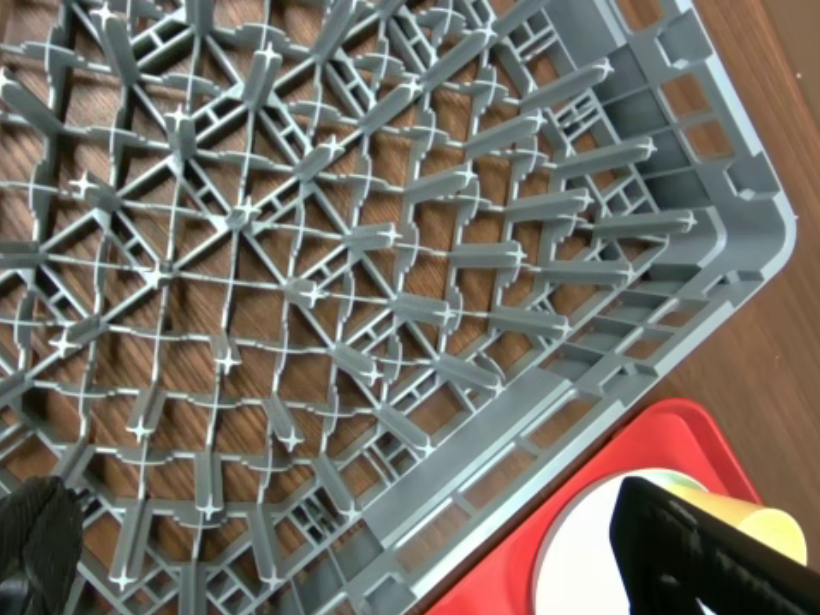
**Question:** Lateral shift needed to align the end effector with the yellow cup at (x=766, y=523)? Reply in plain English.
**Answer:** The lateral move that lines the hand up with the yellow cup at (x=766, y=523) is 0.279 m right.

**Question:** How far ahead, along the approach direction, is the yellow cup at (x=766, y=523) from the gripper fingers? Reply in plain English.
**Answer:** The axial distance from the jaws to the yellow cup at (x=766, y=523) is 0.194 m.

